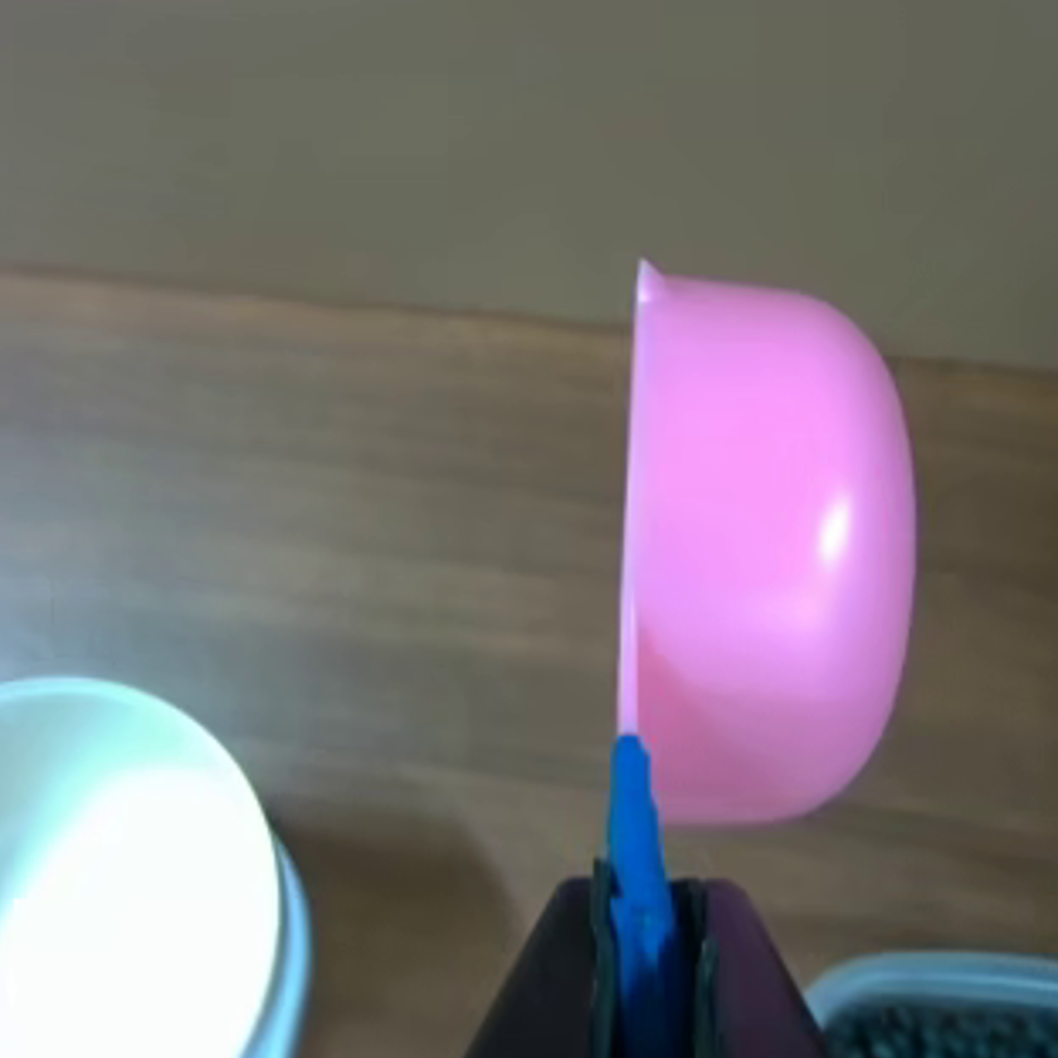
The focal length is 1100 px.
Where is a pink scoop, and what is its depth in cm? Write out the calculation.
Location: (768, 571)
Opposite edges: (624, 542), (915, 556)
Size in the image = √((915 - 624)² + (556 - 542)²) = 291 px
Actual size ≈ 3.2 cm
Depth = focal length · actual size / size in the image = 1100 · 3.2 / 291 = 12.1 cm
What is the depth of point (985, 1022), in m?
0.372
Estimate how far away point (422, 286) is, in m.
0.547
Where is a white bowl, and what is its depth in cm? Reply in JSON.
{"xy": [5, 957], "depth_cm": 39.4}
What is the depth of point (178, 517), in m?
0.515
